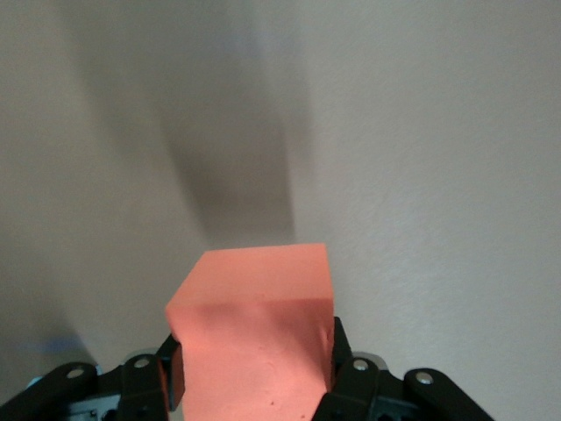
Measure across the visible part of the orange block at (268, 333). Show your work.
True size: about 6.0 cm
Endpoints: (176, 339), (333, 330)
Apparent size = sqrt((333 - 176)^2 + (339 - 330)^2) = 157 px
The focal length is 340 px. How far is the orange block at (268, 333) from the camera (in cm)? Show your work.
Distance = focal length * true size / apparent size = 340 * 6.0 / 157 = 13.0 cm
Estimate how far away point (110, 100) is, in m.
0.228
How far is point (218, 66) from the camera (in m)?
0.216
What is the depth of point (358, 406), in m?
0.087
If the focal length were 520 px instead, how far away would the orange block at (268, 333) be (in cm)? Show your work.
Distance = focal length * true size / apparent size = 520 * 6.0 / 157 = 19.9 cm
